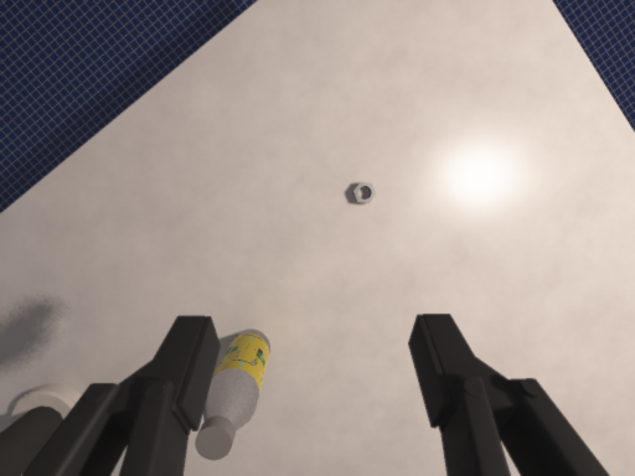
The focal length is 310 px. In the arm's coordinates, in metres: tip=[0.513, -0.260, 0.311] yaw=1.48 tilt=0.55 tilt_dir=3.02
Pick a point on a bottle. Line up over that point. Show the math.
Bottle: pixel (233, 393)
Where the gripper would land: (308, 236)
Gap right in the image ≈ -0.071 m
Gap up in the image ≈ -0.133 m
Image right, in the arm's axes = (cos(yaw), sin(yaw)) = (cos(1.48), sin(1.48)) = (0.091, 0.996)
Image up, in the arm's axes = (-sin(yaw), cos(yaw)) = (-0.996, 0.091)
Move = gap right · image right + gap up · image up = -0.071 · (0.091, 0.996) + (-0.133) · (-0.996, 0.091) = (0.126, -0.083) m
Goal = tip + move = (0.513, -0.260) + (0.126, -0.083) = (0.639, -0.343) m
Length of the move = √(0.126² + (-0.083)²) = 0.151 m
Lined up before the move (within 0.02 m)? 0.151 ≥ 0.02, so no
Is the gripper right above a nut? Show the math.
Nut: pixel (370, 189)
Where the gripper would land: (308, 236)
Gap right in the image ≈ 0.079 m
Gap up in the image ≈ 0.062 m
Image right, in the arm's axes = (cos(yaw), sin(yaw)) = (cos(1.48), sin(1.48)) = (0.091, 0.996)
Image up, in the arm's axes = (-sin(yaw), cos(yaw)) = (-0.996, 0.091)
Move = gap right · image right + gap up · image up = 0.079 · (0.091, 0.996) + 0.062 · (-0.996, 0.091) = (-0.055, 0.084) m
Goal = tip + move = (0.513, -0.260) + (-0.055, 0.084) = (0.458, -0.176) m
Length of the move = √((-0.055)² + 0.084²) = 0.100 m
Lined up (within 0.02 m)? 0.100 ≥ 0.02, so no
